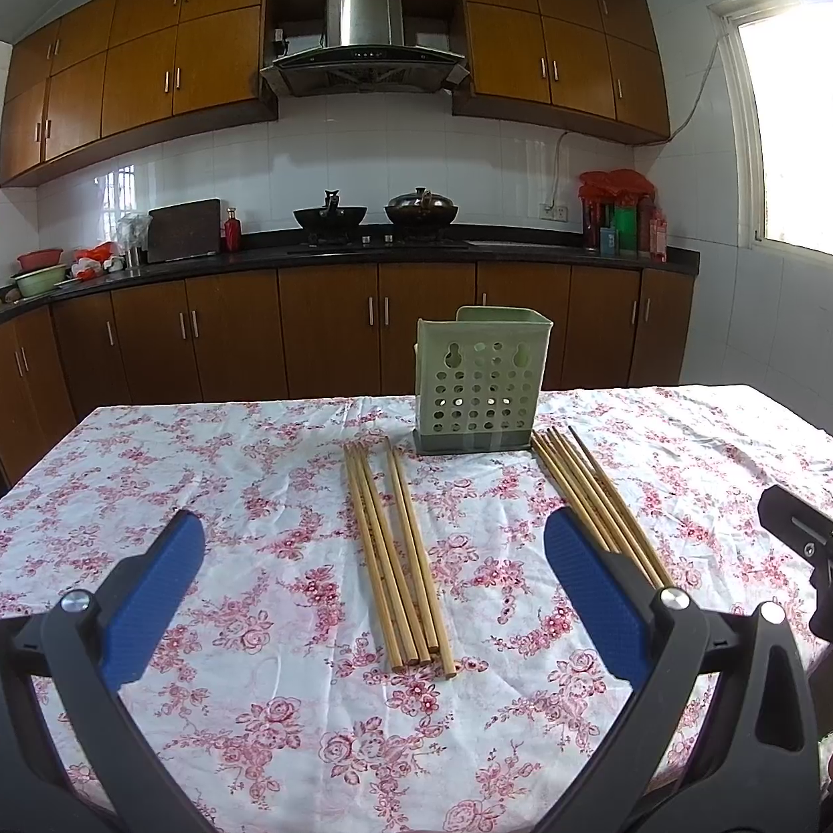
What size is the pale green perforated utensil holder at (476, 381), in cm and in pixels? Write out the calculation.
Physical span ≈ 15.2 cm
Opposite edges: (481, 452), (485, 306)
Span in the image = √((485 - 481)² + (452 - 306)²) = 146 px
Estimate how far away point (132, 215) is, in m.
1.709
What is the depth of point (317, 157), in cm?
174.8
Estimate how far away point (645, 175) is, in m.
1.680
